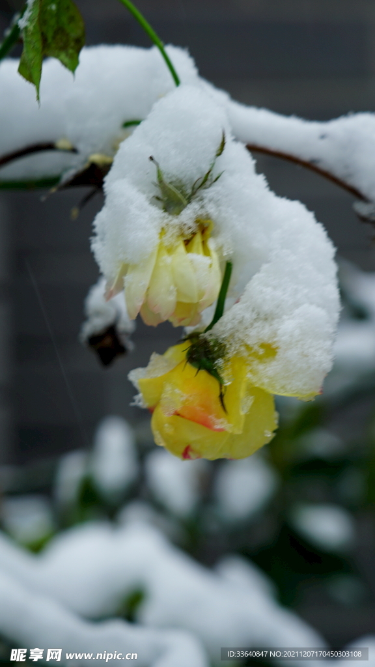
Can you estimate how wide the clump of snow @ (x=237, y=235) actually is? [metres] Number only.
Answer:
0.078
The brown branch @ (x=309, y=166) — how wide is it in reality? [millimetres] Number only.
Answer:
4
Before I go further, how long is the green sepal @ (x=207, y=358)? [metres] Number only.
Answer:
0.035
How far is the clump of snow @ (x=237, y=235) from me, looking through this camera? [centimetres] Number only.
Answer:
35.2
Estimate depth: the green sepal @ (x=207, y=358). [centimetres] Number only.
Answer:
36.5
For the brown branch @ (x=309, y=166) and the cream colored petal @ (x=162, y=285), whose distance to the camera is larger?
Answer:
brown branch
